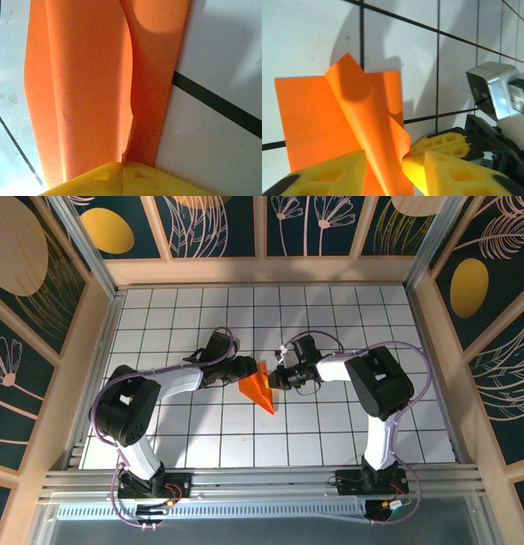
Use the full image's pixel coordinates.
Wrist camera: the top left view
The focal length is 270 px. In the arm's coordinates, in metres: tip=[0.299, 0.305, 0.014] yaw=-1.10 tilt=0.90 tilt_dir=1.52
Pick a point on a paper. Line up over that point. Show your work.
Paper: pixel (88, 47)
Where the gripper would land: (132, 172)
Error right in the picture ~ -0.011 m
Error up in the picture ~ 0.045 m
Picture right, in the arm's axes = (cos(yaw), sin(yaw)) = (cos(-1.10), sin(-1.10)) = (0.454, -0.891)
Picture up, in the arm's axes = (-sin(yaw), cos(yaw)) = (0.891, 0.454)
Move = error right * picture right + error up * picture up = -0.011 * (0.454, -0.891) + 0.045 * (0.891, 0.454) = (0.035, 0.030) m
Target = tip + move = (0.299, 0.305) + (0.035, 0.030) = (0.334, 0.335) m
Length of the move = sqrt(0.035**2 + 0.030**2) = 0.046 m
Lined up before the move (within 0.02 m)? 0.046 >= 0.02, so no
